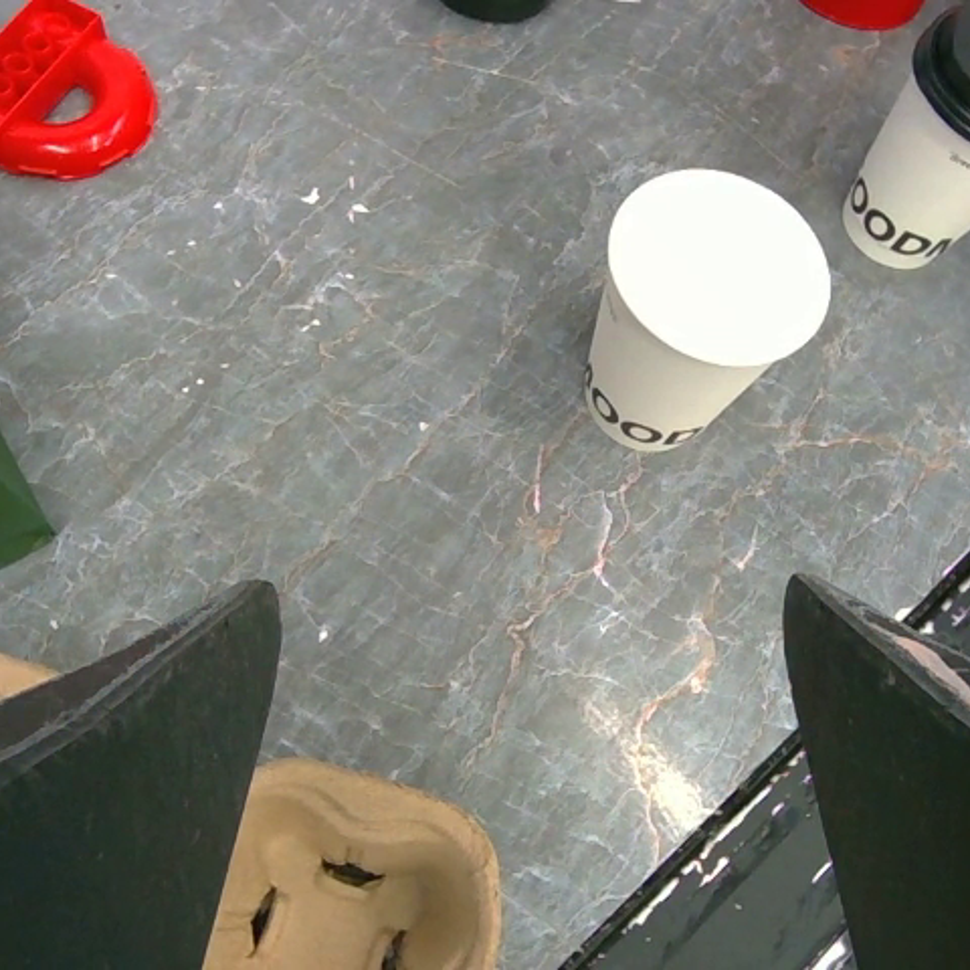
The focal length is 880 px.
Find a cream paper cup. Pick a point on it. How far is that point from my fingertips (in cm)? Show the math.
Where the fingertips would meet: at (527, 596), depth ≈ 14.9 cm
Cream paper cup: at (712, 308), depth ≈ 32.7 cm
Forward = object depth − fingertip depth = 32.7 − 14.9 = 17.8 cm
Right of the fingertips ≈ 6.7 cm
Down from the fingertips ≈ -8.6 cm
Total distance = √(forward² + right² + down²) = √(17.8² + 6.7² + (-8.6)²) = 20.9 cm
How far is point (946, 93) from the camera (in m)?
0.39
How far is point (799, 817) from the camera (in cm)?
36.9
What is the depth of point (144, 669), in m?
0.10
